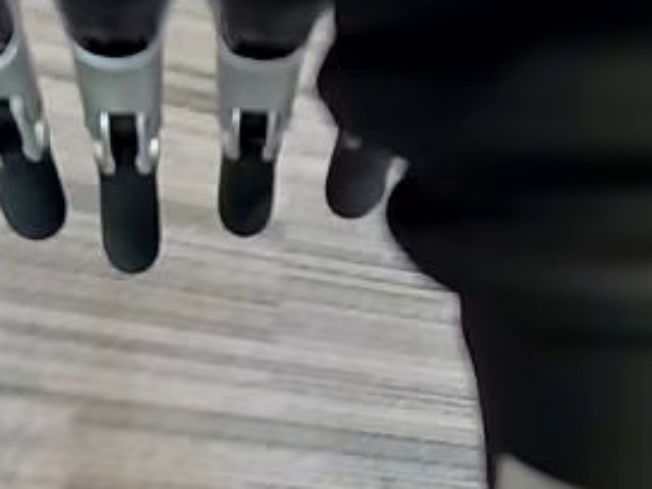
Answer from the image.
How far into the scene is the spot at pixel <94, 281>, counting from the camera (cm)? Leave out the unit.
61.9

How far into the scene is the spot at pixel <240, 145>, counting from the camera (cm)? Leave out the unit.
17.3

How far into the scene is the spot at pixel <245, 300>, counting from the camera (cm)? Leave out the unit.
66.9

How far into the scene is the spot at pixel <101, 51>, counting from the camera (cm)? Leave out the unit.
14.0

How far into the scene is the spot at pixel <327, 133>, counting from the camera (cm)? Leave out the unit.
77.6

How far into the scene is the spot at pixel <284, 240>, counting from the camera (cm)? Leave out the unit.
70.9

